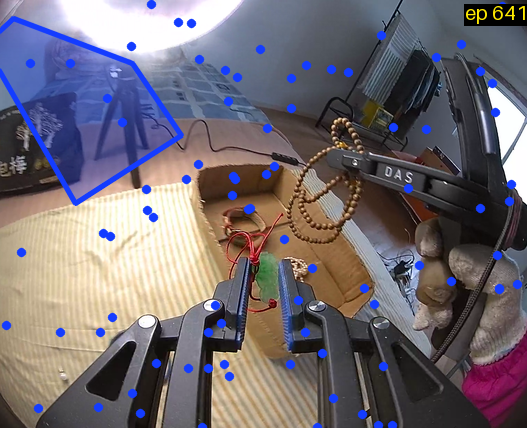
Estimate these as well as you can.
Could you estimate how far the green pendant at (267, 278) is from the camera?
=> 0.124 meters
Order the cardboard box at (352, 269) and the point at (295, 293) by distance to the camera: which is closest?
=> The point at (295, 293)
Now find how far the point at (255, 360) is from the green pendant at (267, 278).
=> 0.153 meters
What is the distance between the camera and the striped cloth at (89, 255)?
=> 0.200 meters
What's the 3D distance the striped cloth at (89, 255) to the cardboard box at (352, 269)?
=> 0.364 meters
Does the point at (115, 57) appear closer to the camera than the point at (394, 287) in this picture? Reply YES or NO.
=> YES
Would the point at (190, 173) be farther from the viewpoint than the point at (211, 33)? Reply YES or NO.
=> NO
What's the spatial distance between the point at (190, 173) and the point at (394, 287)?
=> 0.475 meters
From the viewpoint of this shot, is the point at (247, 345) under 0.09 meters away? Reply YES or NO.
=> NO
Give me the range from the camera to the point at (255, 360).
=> 0.202 meters
